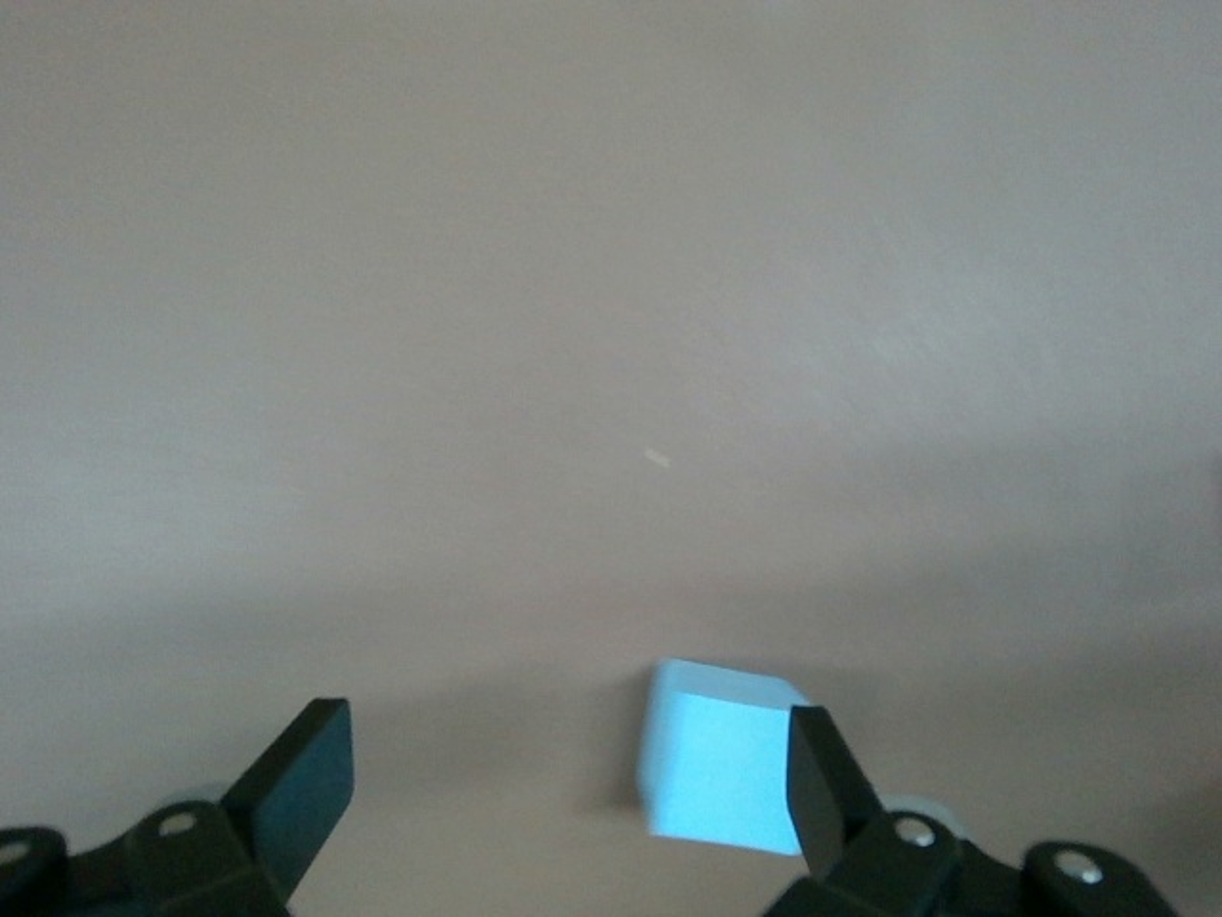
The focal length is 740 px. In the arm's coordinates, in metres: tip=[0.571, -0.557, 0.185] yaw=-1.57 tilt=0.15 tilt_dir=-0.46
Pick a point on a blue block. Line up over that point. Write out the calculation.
Blue block: at (716, 774)
Where the gripper would land: (571, 615)
Gap right in the image ≈ 0.057 m
Gap up in the image ≈ -0.056 m
Image right, in the arm's axes = (cos(yaw), sin(yaw)) = (cos(-1.57), sin(-1.57)) = (0.001, -1.000)
Image up, in the arm's axes = (-sin(yaw), cos(yaw)) = (1.000, 0.001)
Move = gap right × image right + gap up × image up = 0.057 × (0.001, -1.000) + (-0.056) × (1.000, 0.001) = (-0.056, -0.057) m
Goal = tip + move = (0.571, -0.557) + (-0.056, -0.057) = (0.515, -0.614) m
Distance to move = √((-0.056)² + (-0.057)²) = 0.080 m
Lined up before the move (within 0.02 m)? 0.080 ≥ 0.02, so no
